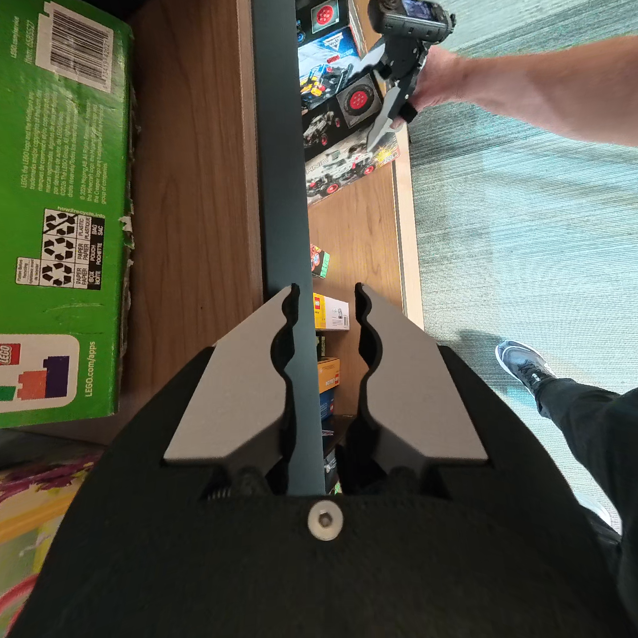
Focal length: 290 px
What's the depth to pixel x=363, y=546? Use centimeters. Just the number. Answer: 4.6
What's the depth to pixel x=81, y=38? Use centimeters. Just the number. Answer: 13.8
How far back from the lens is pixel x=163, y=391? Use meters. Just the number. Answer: 0.079
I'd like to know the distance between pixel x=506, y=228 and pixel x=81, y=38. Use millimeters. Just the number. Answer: 1300
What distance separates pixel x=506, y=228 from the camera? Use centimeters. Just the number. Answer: 110.5
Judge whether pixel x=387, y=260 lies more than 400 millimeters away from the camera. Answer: yes
